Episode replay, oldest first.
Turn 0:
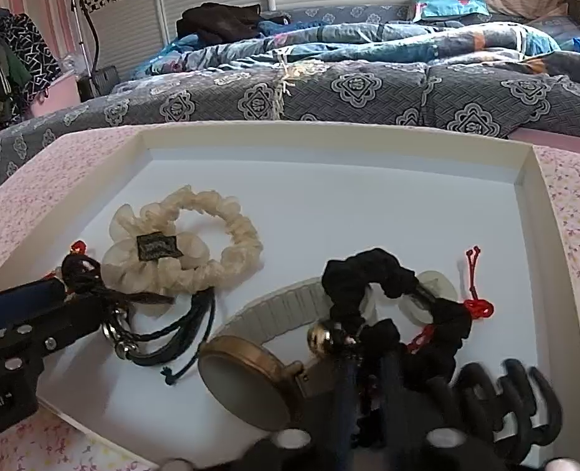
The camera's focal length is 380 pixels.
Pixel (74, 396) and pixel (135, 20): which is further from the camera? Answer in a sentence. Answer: Checking pixel (74, 396) against pixel (135, 20), the farther from the camera turns out to be pixel (135, 20).
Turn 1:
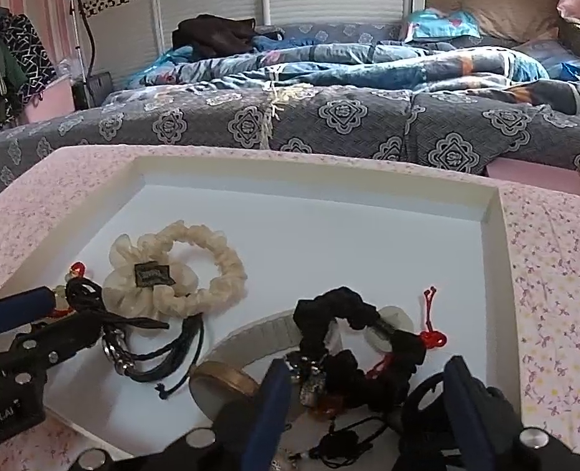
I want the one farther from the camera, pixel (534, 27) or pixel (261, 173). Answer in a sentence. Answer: Comparing pixel (534, 27) with pixel (261, 173), the object at greater depth is pixel (534, 27).
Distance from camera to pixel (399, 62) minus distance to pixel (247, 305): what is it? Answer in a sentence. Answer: The distance from the camera to pixel (399, 62) minus the distance to pixel (247, 305) comes out to 88.9 cm.
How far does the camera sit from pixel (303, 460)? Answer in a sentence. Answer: The depth at pixel (303, 460) is 15.1 cm.
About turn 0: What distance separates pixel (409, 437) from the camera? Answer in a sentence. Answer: The estimated depth of pixel (409, 437) from the camera is 7.2 cm.
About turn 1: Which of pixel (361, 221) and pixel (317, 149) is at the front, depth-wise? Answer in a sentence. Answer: Measured from the camera, the closer of pixel (361, 221) and pixel (317, 149) is pixel (361, 221).
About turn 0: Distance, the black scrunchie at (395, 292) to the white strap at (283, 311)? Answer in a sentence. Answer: Measured point to point, the black scrunchie at (395, 292) and the white strap at (283, 311) are 5.1 cm apart.
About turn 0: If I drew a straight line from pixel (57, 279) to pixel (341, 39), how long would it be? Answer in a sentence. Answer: Taking depth into account, pixel (57, 279) and pixel (341, 39) are 135.8 cm apart.
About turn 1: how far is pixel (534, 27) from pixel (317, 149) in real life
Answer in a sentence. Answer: The straight-line distance between pixel (317, 149) and pixel (534, 27) is 193.0 cm.
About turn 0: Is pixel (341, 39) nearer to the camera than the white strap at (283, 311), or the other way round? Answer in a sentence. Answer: Between the white strap at (283, 311) and pixel (341, 39), the one closer to the camera is the white strap at (283, 311).
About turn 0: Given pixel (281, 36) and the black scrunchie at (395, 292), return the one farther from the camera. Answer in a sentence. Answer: Seen from the camera, of pixel (281, 36) and the black scrunchie at (395, 292) the further one is pixel (281, 36).
